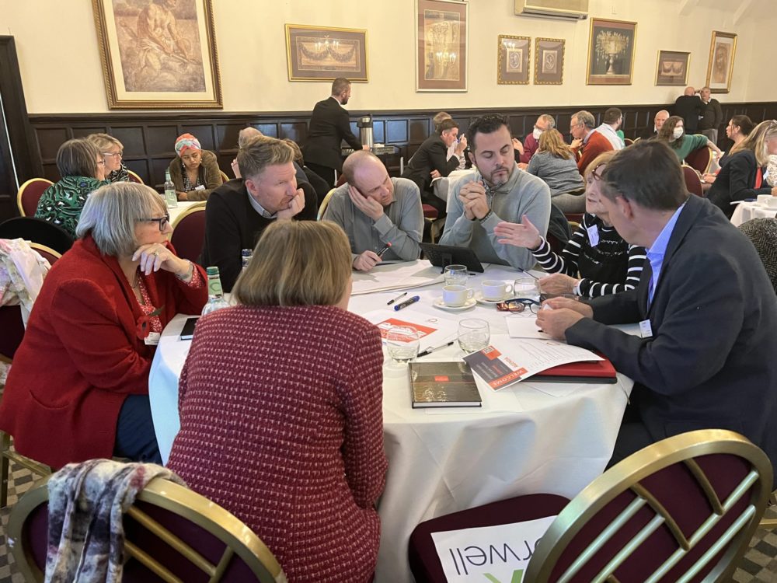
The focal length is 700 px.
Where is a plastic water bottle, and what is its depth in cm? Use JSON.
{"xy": [214, 292], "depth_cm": 233.4}
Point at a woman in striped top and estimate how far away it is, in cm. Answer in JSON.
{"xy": [583, 248], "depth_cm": 294.1}
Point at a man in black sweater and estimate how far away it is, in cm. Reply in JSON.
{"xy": [254, 205], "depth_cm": 305.9}
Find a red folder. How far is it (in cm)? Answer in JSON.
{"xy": [577, 373], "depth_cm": 194.0}
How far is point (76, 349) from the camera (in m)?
2.195
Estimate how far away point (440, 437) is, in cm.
179.7
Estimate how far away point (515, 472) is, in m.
1.892
